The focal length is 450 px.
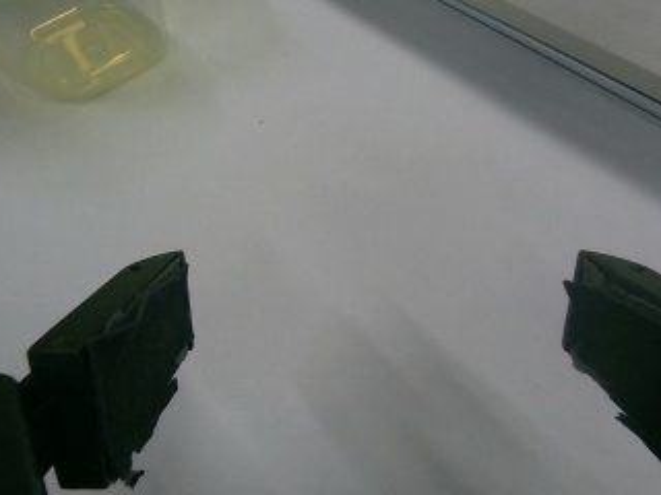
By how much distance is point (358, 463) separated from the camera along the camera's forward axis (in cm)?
12.3

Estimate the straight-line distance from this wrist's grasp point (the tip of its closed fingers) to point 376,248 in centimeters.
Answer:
4.7

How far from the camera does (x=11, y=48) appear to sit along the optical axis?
0.226m

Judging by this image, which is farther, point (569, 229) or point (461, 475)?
point (569, 229)

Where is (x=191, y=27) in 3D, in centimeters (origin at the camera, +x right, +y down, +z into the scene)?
(-7.2, -11.3, 23.1)

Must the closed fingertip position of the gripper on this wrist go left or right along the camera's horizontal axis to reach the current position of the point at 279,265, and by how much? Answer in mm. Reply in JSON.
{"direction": "left", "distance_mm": 28}

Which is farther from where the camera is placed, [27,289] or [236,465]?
[27,289]

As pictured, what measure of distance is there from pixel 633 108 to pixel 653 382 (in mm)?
166

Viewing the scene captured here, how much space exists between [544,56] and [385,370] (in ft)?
0.550

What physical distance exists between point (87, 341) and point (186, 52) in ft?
0.645

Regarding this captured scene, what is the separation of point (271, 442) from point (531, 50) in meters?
0.206

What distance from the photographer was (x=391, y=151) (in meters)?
0.182

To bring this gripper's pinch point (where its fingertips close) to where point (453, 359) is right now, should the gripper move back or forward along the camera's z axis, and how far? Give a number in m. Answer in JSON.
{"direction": "forward", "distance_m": 0.025}

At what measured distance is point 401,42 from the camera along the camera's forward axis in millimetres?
219

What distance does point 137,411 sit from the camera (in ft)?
0.229

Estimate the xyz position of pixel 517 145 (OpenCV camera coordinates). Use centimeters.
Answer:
(7.6, -4.2, 18.1)

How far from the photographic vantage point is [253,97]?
0.201 meters

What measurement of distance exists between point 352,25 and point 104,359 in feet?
0.700

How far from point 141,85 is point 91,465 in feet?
0.615

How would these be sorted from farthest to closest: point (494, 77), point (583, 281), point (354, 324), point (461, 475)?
point (494, 77), point (354, 324), point (461, 475), point (583, 281)

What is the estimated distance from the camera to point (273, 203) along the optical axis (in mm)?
170

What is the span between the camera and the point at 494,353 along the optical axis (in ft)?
0.450

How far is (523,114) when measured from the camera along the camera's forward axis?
0.190m

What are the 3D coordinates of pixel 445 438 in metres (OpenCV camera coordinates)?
(0.032, 0.054, 0.126)

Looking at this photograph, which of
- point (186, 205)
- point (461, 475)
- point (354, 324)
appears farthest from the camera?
point (186, 205)

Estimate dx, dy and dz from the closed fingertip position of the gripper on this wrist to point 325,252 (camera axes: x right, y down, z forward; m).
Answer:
(-0.012, -0.005, 0.046)

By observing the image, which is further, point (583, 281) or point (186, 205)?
point (186, 205)
